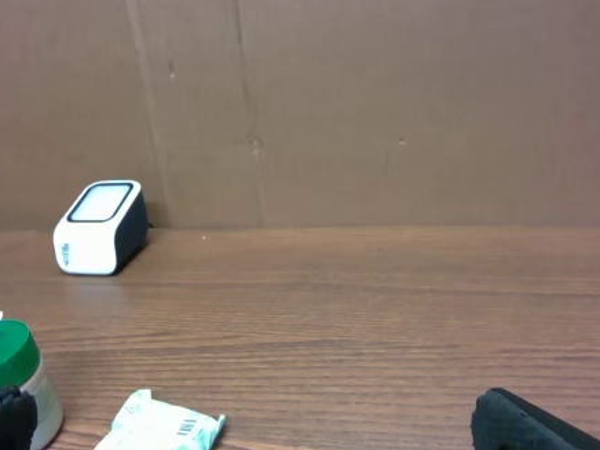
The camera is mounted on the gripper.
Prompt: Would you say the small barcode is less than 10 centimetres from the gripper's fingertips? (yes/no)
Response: No.

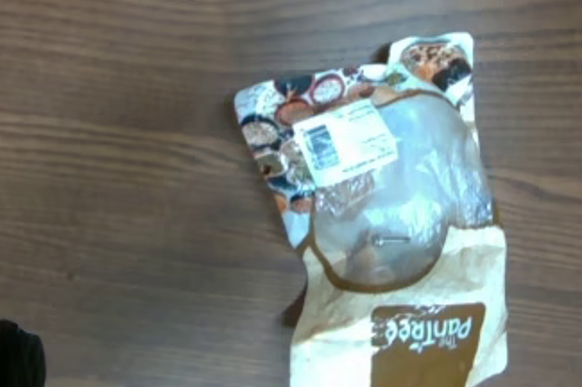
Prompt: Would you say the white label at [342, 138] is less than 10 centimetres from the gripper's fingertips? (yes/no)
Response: No.

